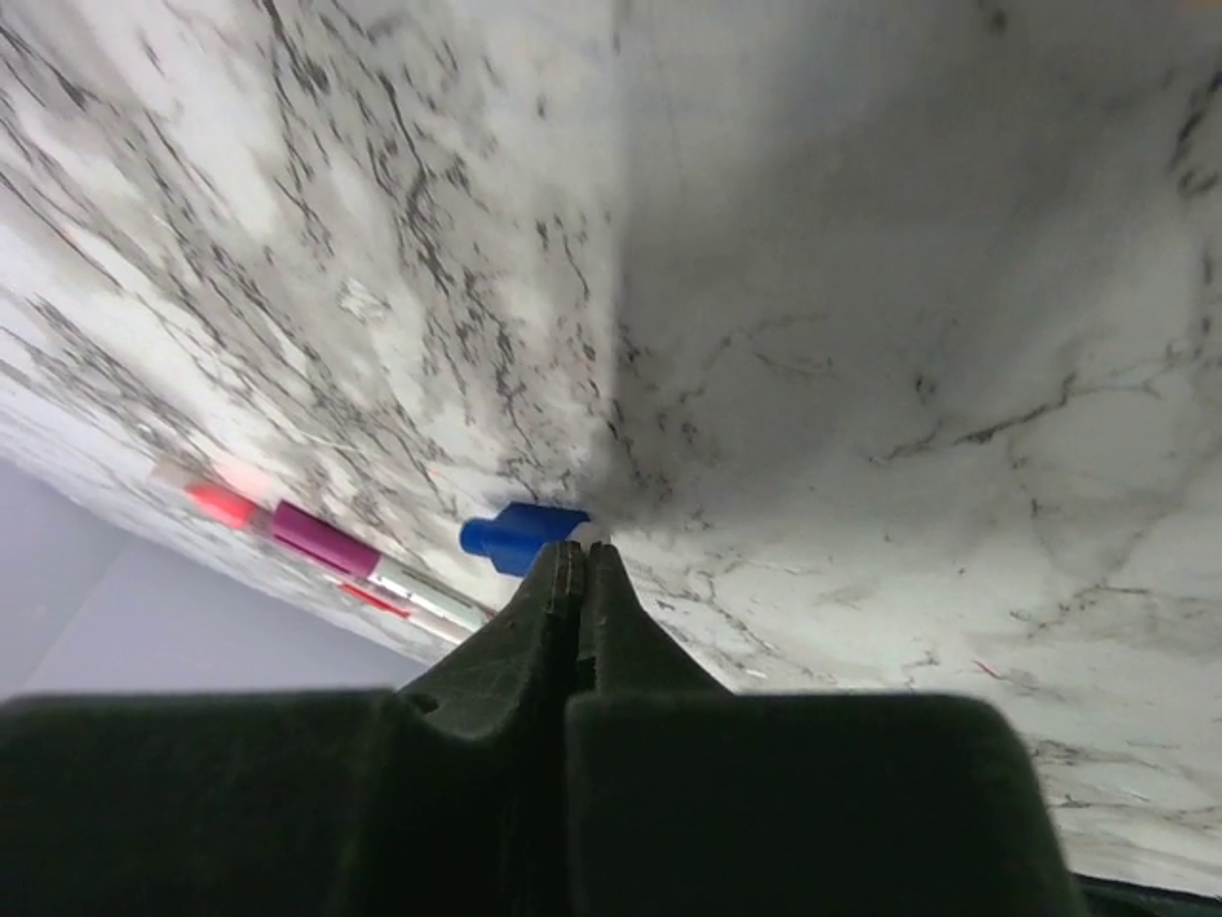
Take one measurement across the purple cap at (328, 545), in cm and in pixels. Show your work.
Real span ≈ 4.1 cm
Opposite edges: (271, 515), (373, 568)
Apparent span = √((373 - 271)² + (568 - 515)²) = 115 px
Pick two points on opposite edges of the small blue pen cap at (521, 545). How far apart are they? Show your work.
Real span ≈ 1.7 cm
Opposite edges: (518, 576), (527, 504)
Apparent span = √((527 - 518)² + (576 - 504)²) = 73 px
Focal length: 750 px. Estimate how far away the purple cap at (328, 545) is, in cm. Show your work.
Depth = focal length · real span / apparent span = 750 · 4.1 / 115 = 26.7 cm
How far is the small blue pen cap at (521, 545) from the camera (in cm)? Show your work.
Depth = focal length · real span / apparent span = 750 · 1.7 / 73 = 17.5 cm
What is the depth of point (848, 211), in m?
0.065
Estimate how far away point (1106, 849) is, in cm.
24.7
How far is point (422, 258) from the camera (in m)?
0.097
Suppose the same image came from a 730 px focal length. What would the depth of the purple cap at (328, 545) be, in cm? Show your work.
Depth = focal length · real span / apparent span = 730 · 4.1 / 115 = 26.0 cm
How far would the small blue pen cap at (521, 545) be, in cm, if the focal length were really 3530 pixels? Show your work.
Depth = focal length · real span / apparent span = 3530 · 1.7 / 73 = 82.2 cm
